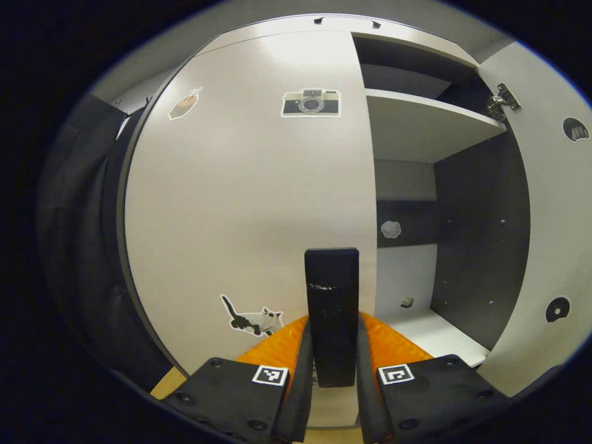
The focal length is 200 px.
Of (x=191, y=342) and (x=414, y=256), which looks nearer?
(x=191, y=342)

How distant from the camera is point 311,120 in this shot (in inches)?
5.60

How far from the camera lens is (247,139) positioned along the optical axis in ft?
0.490

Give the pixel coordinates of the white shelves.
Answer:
[424,123]

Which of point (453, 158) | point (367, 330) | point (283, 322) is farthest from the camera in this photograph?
point (453, 158)

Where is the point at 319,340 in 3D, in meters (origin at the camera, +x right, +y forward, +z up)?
(0.012, 0.109, -0.090)

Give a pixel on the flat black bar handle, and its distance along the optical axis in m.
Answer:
(332, 314), 0.110 m

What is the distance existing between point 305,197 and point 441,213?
0.387m

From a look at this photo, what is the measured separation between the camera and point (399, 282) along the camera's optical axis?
15.35 inches

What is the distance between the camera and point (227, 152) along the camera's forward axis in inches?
5.98

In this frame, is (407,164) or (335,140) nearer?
(335,140)

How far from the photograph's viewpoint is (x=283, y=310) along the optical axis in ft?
0.474

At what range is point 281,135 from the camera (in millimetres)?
145

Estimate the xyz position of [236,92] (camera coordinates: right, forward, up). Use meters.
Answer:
(-0.068, 0.154, 0.147)

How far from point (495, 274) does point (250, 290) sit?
0.359 meters

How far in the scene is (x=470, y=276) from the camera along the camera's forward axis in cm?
25.2

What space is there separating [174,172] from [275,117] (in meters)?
0.110

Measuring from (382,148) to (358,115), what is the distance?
226 mm

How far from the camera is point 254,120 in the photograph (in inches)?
5.87
